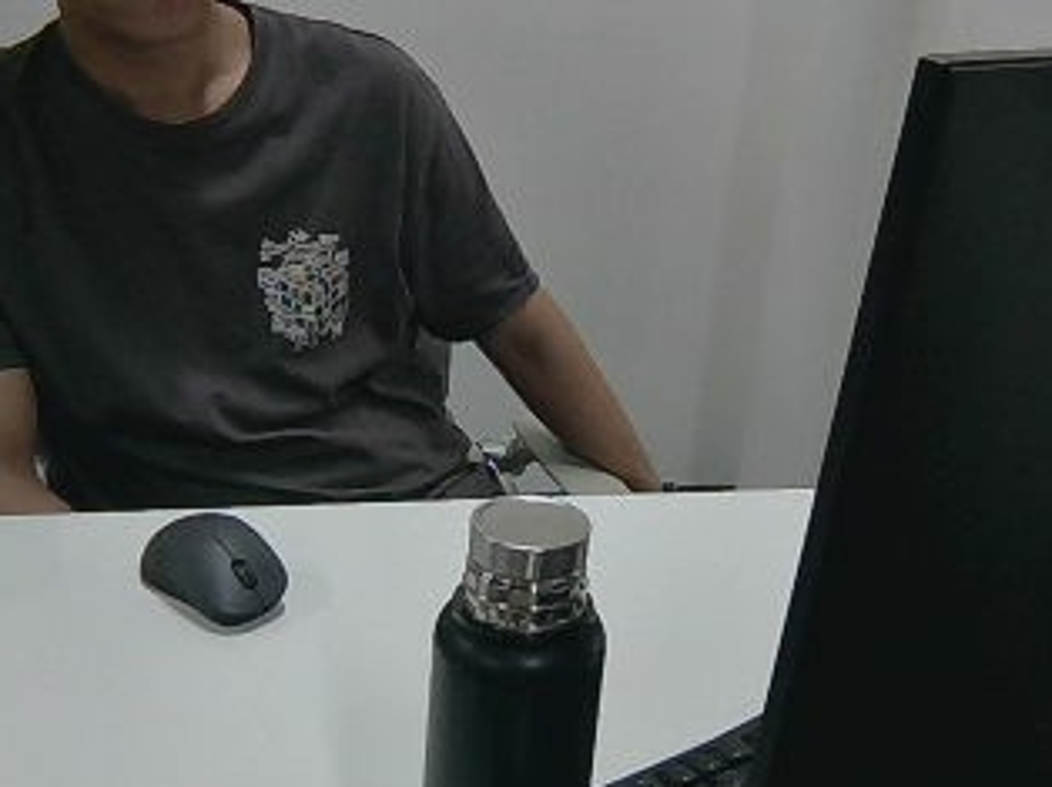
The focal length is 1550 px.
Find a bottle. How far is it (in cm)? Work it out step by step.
Location: (520, 641)
Endpoints: (426, 750), (589, 769)
Apparent size = √((589 − 426)² + (769 − 750)²) = 164 px
Physical size ≈ 6.7 cm
Distance from the camera = focal length × physical size / apparent size = 1550 × 6.7 / 164 = 63.3 cm
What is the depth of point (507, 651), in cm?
60.3
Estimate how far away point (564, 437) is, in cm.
146.5
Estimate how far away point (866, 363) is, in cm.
40.5
